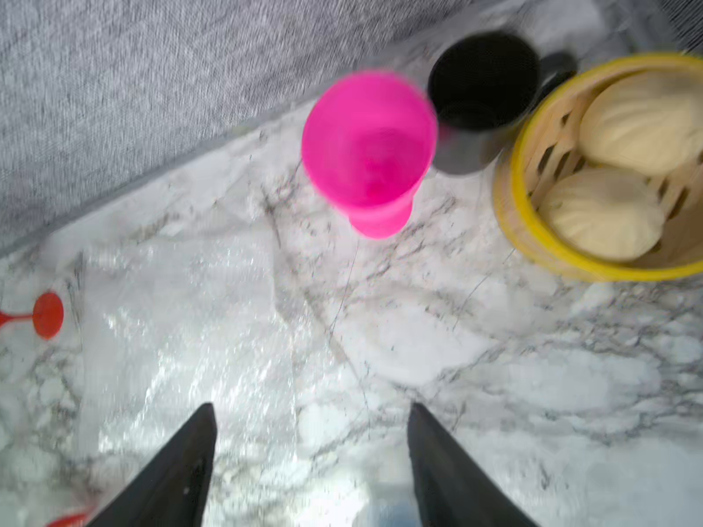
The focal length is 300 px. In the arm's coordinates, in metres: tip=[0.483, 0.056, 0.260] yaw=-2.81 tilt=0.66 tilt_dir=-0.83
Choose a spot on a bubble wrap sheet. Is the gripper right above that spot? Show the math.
Bubble wrap sheet: at (187, 335)
Where the gripper would land: (379, 335)
Offset right in the picture ≈ -0.262 m
Offset up in the picture ≈ -0.011 m
Picture right, in the arm's axes = (cos(yaw), sin(yaw)) = (cos(-2.81), sin(-2.81)) = (-0.946, -0.326)
Picture up, in the arm's axes = (-sin(yaw), cos(yaw)) = (0.326, -0.946)
Move = offset right × picture right + offset up × picture up = -0.262 × (-0.946, -0.326) + (-0.011) × (0.326, -0.946) = (0.244, 0.096) m
Target = tip + move = (0.483, 0.056) + (0.244, 0.096) = (0.727, 0.152) m
Length of the move = √(0.244² + 0.096²) = 0.262 m
Lined up (within 0.02 m)? 0.262 ≥ 0.02, so no
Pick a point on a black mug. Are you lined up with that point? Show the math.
Black mug: at (492, 79)
Where the gripper would land: (379, 335)
Offset right in the picture ≈ 0.110 m
Offset up in the picture ≈ 0.222 m
Picture right, in the arm's axes = (cos(yaw), sin(yaw)) = (cos(-2.81), sin(-2.81)) = (-0.946, -0.326)
Picture up, in the arm's axes = (-sin(yaw), cos(yaw)) = (0.326, -0.946)
Move = offset right × picture right + offset up × picture up = 0.110 × (-0.946, -0.326) + 0.222 × (0.326, -0.946) = (-0.032, -0.246) m
Target = tip + move = (0.483, 0.056) + (-0.032, -0.246) = (0.451, -0.190) m
Length of the move = √((-0.032)² + (-0.246)²) = 0.248 m
Lined up (within 0.02 m)? 0.248 ≥ 0.02, so no
